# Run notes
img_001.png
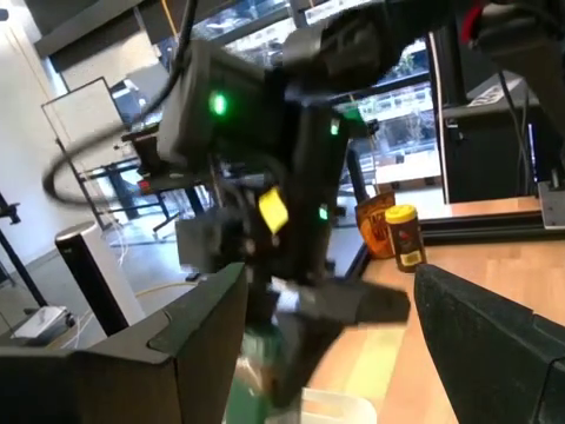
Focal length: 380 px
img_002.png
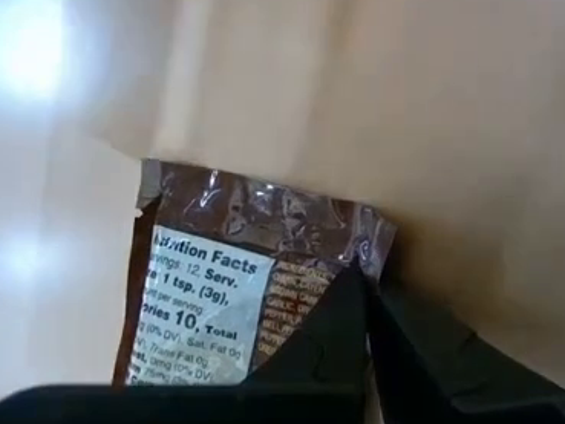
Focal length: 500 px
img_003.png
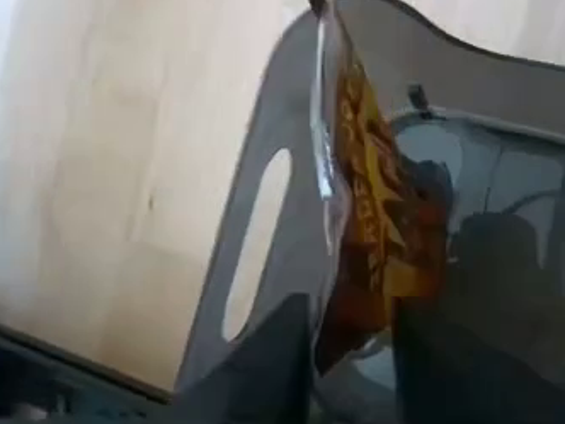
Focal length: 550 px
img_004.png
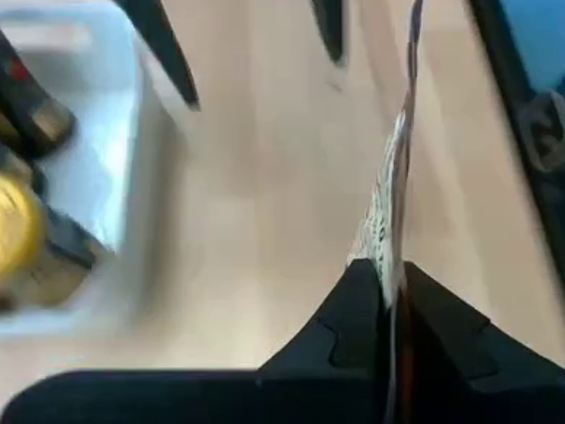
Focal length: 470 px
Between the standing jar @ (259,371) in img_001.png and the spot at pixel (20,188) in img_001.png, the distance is four hundred forty-six centimetres.
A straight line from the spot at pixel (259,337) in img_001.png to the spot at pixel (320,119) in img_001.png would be sixteen centimetres long.
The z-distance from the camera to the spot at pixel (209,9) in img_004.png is forty centimetres.
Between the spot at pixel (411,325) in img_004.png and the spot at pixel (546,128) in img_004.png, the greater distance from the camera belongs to the spot at pixel (546,128) in img_004.png.
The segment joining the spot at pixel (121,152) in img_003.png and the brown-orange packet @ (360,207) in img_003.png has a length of seventeen centimetres.
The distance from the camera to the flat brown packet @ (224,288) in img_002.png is twelve centimetres.
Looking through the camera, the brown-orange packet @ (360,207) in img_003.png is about eleven centimetres away.
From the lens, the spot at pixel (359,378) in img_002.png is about six centimetres away.
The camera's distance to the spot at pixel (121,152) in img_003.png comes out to twenty-five centimetres.
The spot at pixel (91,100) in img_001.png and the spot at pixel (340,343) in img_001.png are three hundred eighty-five centimetres apart.
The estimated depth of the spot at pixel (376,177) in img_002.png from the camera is ten centimetres.
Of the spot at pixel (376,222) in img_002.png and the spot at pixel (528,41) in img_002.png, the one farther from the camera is the spot at pixel (376,222) in img_002.png.
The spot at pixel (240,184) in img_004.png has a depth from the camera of thirty-four centimetres.
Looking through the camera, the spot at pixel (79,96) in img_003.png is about twenty-six centimetres away.
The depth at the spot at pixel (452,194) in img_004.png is thirty-two centimetres.
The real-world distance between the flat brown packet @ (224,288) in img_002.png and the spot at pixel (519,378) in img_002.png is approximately seven centimetres.
